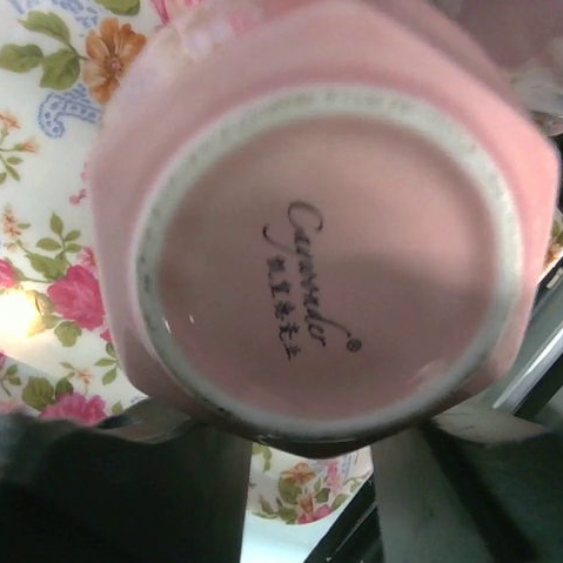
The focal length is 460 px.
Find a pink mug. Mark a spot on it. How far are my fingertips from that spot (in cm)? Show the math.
Where the fingertips would meet: at (309, 337), depth ≈ 14.9 cm
Pink mug: at (324, 223), depth ≈ 7.0 cm
Forward = object depth − fingertip depth = 7.0 − 14.9 = -7.9 cm
Right of the fingertips ≈ 0.3 cm
Down from the fingertips ≈ -2.6 cm
Straight-line distance = √(forward² + right² + down²) = √((-7.9)² + 0.3² + (-2.6)²) = 8.3 cm
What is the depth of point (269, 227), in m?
0.07
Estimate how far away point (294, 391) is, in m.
0.08
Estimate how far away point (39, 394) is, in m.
0.18
